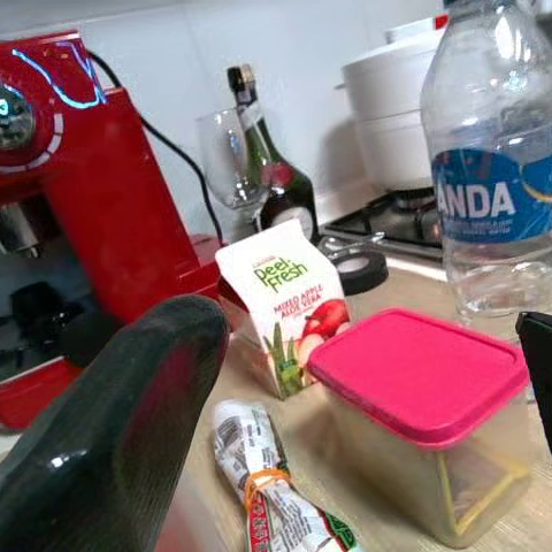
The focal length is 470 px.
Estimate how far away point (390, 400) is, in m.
0.183
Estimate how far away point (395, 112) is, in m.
0.550
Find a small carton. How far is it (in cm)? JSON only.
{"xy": [283, 304], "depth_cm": 30.2}
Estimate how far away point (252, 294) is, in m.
0.299
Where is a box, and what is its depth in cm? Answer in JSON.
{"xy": [426, 393], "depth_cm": 18.1}
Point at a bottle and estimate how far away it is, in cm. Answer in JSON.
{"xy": [492, 100], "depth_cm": 19.4}
